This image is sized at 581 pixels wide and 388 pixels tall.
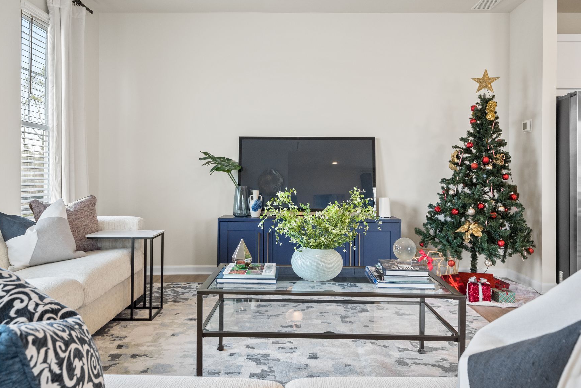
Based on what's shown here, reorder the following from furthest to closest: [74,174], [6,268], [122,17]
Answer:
[122,17], [74,174], [6,268]

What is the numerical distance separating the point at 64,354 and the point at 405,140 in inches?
168

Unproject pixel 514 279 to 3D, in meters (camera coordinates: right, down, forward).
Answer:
(2.42, 0.93, 4.25)

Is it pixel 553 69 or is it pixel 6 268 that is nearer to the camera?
pixel 6 268

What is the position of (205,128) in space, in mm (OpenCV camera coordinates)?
(-958, -735, 4427)

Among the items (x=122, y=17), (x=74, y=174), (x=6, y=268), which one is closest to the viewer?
(x=6, y=268)

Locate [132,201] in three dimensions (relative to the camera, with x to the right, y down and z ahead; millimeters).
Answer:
(-1782, 81, 4448)

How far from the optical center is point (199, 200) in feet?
14.6

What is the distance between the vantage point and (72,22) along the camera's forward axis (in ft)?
12.4

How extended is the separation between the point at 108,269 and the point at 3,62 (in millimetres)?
1791

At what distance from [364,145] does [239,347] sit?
2.71m

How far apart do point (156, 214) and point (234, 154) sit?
3.67 feet

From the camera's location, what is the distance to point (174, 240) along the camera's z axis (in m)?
4.46

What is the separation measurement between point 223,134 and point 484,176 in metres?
2.74

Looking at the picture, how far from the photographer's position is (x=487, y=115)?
12.3 ft

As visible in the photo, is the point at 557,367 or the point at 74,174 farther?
the point at 74,174

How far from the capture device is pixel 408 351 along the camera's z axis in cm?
231

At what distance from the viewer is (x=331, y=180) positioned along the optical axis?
14.2ft

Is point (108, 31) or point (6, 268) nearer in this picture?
point (6, 268)

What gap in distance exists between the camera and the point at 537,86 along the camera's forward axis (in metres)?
3.84

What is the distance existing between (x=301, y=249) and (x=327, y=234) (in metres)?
0.19

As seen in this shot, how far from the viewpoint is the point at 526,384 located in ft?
1.59

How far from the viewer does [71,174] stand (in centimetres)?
359
